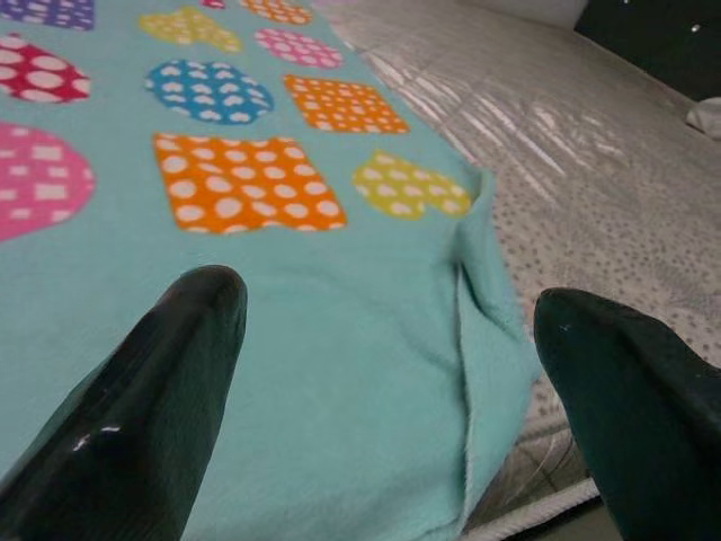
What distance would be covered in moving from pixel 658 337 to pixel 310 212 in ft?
1.057

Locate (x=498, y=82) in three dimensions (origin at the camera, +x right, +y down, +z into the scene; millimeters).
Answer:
(252, -353, 862)

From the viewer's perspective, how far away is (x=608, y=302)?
0.086 metres

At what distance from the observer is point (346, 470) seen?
0.222 meters

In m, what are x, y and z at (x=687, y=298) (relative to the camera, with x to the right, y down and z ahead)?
(0.334, 0.029, 0.472)

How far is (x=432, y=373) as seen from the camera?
0.281 m

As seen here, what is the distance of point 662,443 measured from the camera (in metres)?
0.063

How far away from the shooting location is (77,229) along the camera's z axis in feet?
0.956

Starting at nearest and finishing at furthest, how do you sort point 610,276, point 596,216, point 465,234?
1. point 465,234
2. point 610,276
3. point 596,216

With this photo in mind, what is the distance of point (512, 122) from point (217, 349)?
73.0cm

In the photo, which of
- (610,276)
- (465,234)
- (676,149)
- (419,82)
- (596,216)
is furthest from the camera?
(676,149)

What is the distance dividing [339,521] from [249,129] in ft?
1.205

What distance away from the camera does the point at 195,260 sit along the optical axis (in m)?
0.298

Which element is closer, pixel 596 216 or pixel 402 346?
pixel 402 346

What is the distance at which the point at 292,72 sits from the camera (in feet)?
1.948

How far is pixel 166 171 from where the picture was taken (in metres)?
0.360

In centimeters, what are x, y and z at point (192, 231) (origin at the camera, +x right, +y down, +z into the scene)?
(-12.0, -2.7, 31.9)

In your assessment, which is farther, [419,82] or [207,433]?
[419,82]

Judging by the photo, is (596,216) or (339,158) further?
(596,216)

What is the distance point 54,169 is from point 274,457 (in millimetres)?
264

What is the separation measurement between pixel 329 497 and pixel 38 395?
14.3 centimetres

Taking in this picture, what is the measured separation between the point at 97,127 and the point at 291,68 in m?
0.299

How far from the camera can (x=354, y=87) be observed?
2.042 feet
